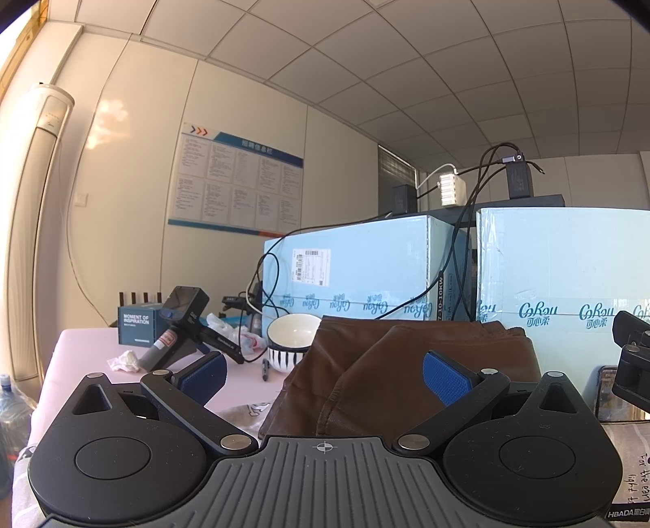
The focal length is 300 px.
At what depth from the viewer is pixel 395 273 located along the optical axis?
46.9 centimetres

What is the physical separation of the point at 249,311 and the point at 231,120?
1959 mm

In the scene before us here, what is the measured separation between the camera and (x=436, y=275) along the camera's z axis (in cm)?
43.4

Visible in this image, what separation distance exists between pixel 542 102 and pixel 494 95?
0.52 metres

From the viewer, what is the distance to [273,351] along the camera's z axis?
537mm

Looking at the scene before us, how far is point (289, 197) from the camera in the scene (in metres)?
2.52

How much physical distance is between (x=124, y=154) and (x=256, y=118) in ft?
3.80

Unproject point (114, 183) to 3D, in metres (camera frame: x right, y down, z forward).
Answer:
(-1.331, -0.610, 1.500)

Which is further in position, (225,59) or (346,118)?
(346,118)

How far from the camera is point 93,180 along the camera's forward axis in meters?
1.39

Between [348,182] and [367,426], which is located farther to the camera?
[348,182]

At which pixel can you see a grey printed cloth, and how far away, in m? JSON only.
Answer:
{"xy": [248, 412], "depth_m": 0.304}

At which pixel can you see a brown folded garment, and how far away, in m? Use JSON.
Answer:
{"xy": [389, 365], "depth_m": 0.263}

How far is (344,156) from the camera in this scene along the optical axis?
3.02m

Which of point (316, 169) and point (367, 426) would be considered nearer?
point (367, 426)

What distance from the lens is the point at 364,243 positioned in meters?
0.52

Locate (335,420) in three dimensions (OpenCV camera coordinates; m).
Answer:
(0.007, 0.114, 0.229)

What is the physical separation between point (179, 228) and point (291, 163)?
1175 mm

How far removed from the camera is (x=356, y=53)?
1.85 metres

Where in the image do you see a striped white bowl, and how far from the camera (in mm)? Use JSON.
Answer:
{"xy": [291, 341], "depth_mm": 538}
